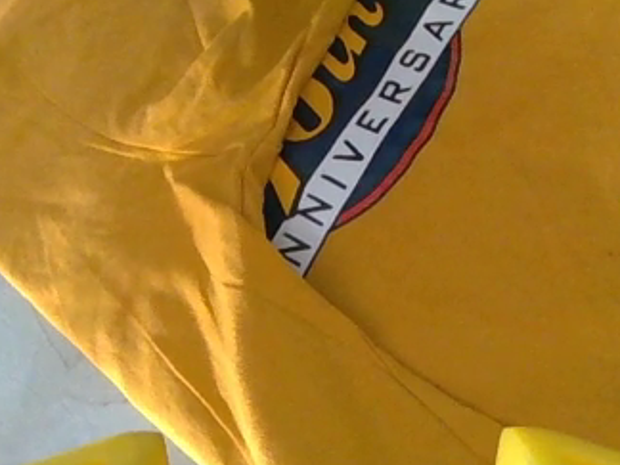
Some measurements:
nearer the camera, the surface at <534, 280> or the surface at <245, 113> = the surface at <534, 280>
viewer distance to the surface at <276, 314> = 251 millimetres
the surface at <111, 274> camera depth = 305 millimetres
farther from camera (the surface at <446, 209> vs the surface at <0, 354>) = the surface at <0, 354>
